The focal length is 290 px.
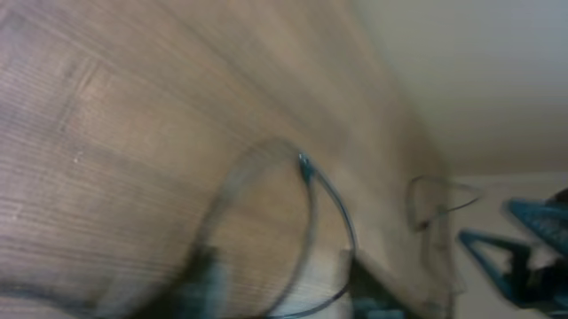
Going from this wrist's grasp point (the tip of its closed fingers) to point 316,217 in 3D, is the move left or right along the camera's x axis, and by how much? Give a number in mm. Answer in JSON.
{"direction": "right", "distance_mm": 33}

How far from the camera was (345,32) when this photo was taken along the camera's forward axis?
1.303 ft

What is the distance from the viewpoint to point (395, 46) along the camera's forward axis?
1.567 feet

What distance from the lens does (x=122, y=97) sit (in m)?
0.159

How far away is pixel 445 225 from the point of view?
0.749 meters

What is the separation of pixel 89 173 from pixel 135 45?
3.10 inches

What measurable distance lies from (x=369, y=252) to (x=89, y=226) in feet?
1.078

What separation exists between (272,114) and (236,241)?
0.113 m

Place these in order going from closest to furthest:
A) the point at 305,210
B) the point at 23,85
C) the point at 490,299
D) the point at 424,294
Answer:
the point at 23,85 < the point at 305,210 < the point at 424,294 < the point at 490,299

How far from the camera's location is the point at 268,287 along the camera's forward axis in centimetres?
22.9

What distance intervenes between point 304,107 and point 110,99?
18.5cm

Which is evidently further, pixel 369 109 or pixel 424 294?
pixel 424 294

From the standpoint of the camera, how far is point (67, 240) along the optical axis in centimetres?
13.2

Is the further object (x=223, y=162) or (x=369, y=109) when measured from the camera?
(x=369, y=109)

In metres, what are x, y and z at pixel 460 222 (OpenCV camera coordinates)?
(0.516, 0.183, 0.838)

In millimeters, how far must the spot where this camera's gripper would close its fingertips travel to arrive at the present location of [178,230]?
103

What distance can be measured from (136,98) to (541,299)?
15.00 inches

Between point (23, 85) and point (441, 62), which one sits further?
point (441, 62)

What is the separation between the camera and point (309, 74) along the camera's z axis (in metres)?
0.313

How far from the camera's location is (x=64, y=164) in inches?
5.31

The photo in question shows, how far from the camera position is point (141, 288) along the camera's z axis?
15.5 cm

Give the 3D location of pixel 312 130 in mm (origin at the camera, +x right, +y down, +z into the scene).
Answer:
(30, -32, 305)

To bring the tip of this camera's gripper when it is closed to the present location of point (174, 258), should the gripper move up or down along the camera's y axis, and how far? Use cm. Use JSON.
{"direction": "down", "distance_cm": 2.5}

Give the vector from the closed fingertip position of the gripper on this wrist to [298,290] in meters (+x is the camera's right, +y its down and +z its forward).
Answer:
(0.014, 0.082, 0.161)

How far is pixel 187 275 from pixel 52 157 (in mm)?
107

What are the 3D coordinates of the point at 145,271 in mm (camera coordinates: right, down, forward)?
(-76, 61, 158)

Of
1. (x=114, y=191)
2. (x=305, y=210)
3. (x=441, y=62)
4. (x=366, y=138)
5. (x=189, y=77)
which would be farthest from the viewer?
(x=441, y=62)
